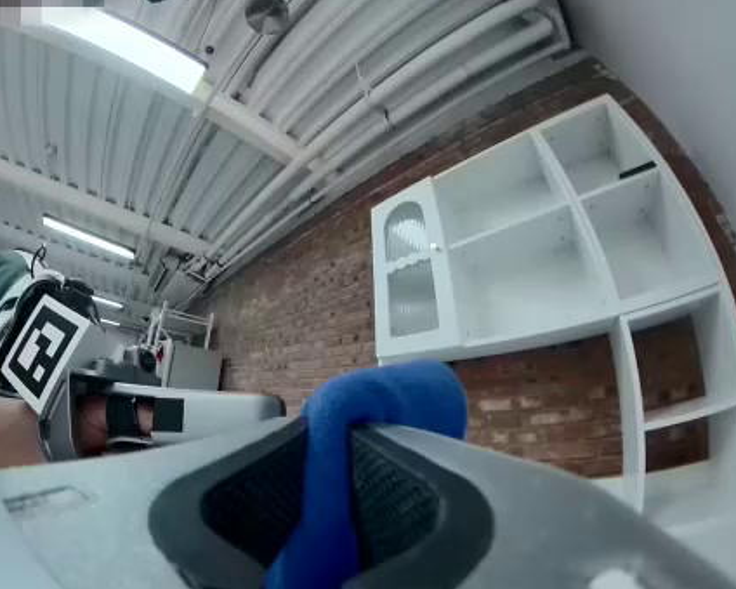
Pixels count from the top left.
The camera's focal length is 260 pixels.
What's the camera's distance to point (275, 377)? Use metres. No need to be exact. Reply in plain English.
The distance between the lens and point (275, 377) is 1.8 m.
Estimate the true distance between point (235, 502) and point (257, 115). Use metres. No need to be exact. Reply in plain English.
A string stretched from point (235, 502) to point (257, 115) would measure 2.2 m.
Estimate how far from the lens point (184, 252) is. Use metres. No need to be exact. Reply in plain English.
Point (184, 252) appears at a camera distance of 3.0 m.
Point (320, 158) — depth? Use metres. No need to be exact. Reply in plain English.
By my estimate, point (320, 158) is 1.7 m from the camera.
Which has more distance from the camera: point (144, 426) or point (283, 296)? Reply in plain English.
Between point (283, 296) and point (144, 426), the one lying at greater depth is point (283, 296).
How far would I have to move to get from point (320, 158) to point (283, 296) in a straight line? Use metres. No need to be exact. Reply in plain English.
As the crow flies, point (320, 158) to point (283, 296) is 1.1 m.
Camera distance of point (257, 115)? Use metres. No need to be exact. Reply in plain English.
Point (257, 115) has a depth from the camera of 1.6 m.
